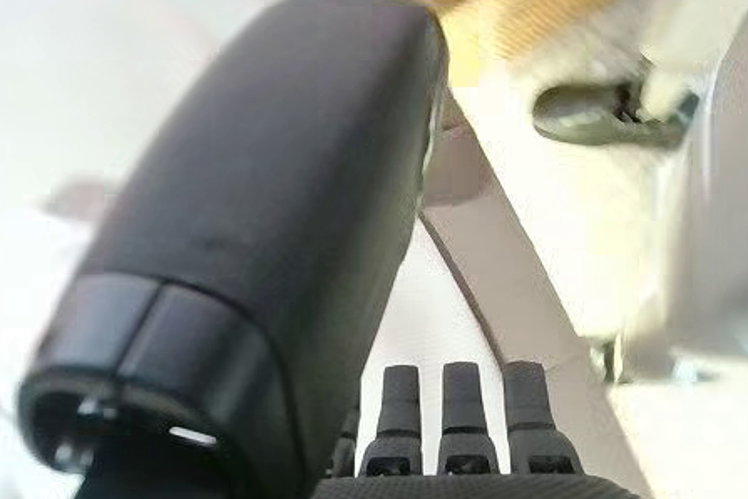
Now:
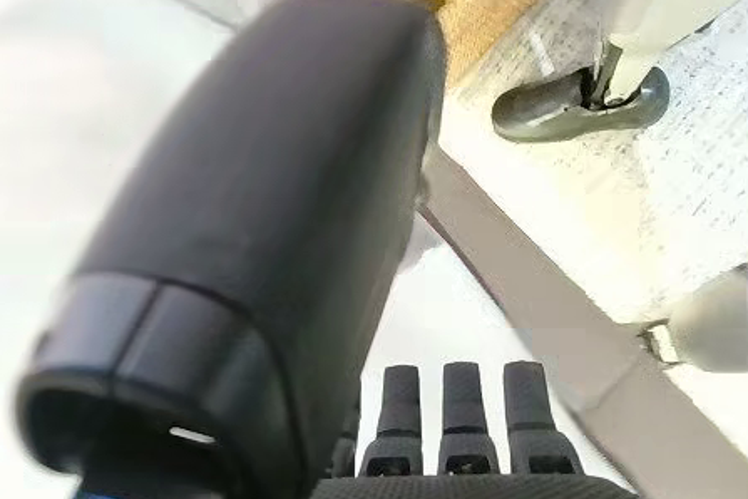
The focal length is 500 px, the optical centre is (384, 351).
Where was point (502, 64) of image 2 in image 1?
[556, 51]
